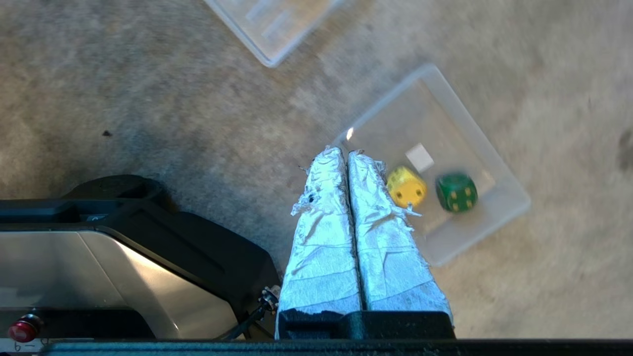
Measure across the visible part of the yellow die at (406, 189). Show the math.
Actual size ≈ 6.4 cm
Opposite edges: (390, 173), (420, 202)
Size in pixels = sqrt((420 - 390)^2 + (202 - 173)^2) = 42 px
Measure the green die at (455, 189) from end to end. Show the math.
Actual size ≈ 6.4 cm
Opposite edges: (452, 173), (461, 212)
Size in pixels = sqrt((461 - 452)^2 + (212 - 173)^2) = 40 px
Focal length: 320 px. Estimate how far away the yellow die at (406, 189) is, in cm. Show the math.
Depth = focal length * actual size / size in pixels = 320 * 6.4 / 42 = 48.8 cm
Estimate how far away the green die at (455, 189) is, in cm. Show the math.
Depth = focal length * actual size / size in pixels = 320 * 6.4 / 40 = 51.2 cm
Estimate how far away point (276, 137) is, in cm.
51.7
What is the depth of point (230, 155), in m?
0.529
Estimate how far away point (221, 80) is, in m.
0.489
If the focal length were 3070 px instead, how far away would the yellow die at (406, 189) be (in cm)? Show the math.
Depth = focal length * actual size / size in pixels = 3070 * 6.4 / 42 = 467.8 cm
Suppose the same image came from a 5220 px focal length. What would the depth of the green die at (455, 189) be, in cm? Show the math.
Depth = focal length * actual size / size in pixels = 5220 * 6.4 / 40 = 835.2 cm
